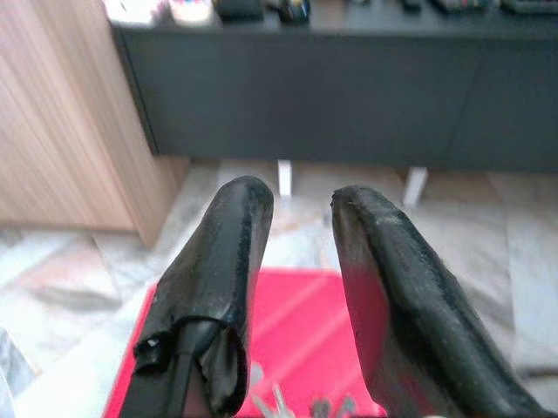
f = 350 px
What is the distance between the spot at x=215, y=204 and the spot at x=226, y=149, measured point to point? Report lengths in cm. Digits only.
=> 88.8
Measure the spot at x=78, y=399 to the spot at x=119, y=58, straight line. Report lengths in cm. Digits only.
=> 74.8
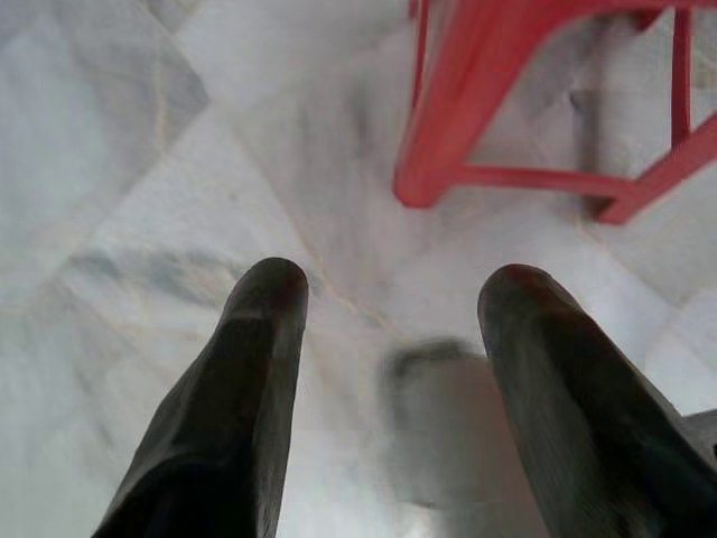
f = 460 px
What is the distance between the spot at x=700, y=358 and the spot at x=686, y=332, measured point to point? Report lengths in cm. Digits only.
=> 3.9
Measure the spot at x=461, y=286 to the spot at x=624, y=230, straight line. Report lengths in cm. Digits only.
=> 24.5
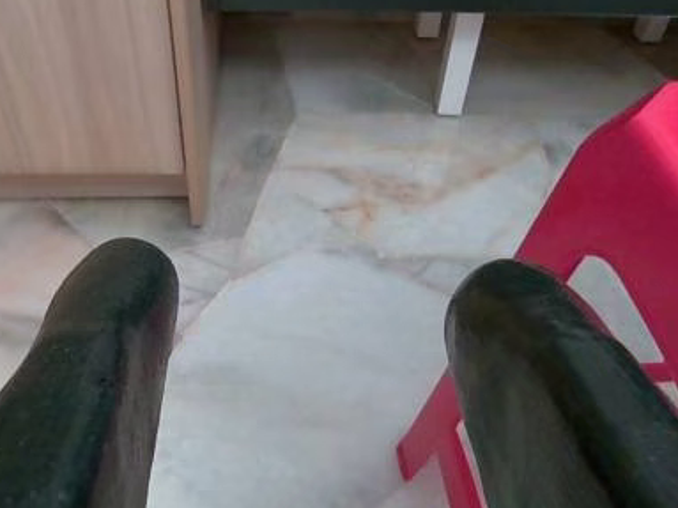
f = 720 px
What is the distance between the spot at x=416, y=117 and the spot at x=91, y=261, measured point to point? Report lengths in cm. Digits only.
=> 108.4
Measure the spot at x=367, y=321 to the spot at x=397, y=441, straight line. Report lengths in cm. Digits only.
=> 15.8
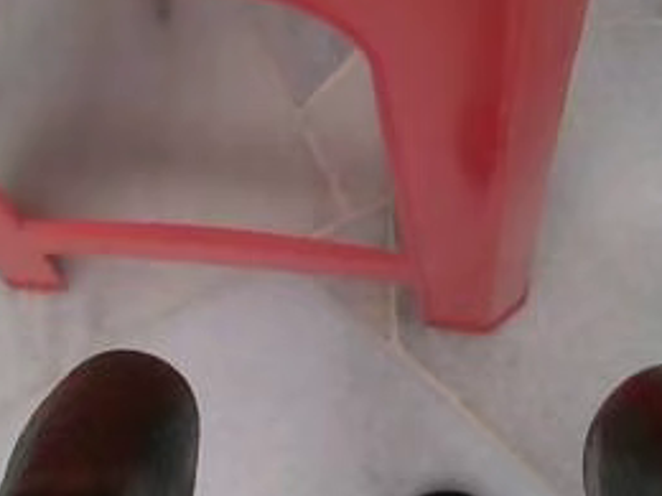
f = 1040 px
What is the distance between the spot at x=655, y=207 and the spot at x=543, y=87, measured point to point? Report lengths in cm. Digits only.
=> 33.6
Measure the spot at x=362, y=461 to the spot at x=385, y=484, straight line. Report lengths in cm. Digits only.
=> 2.0
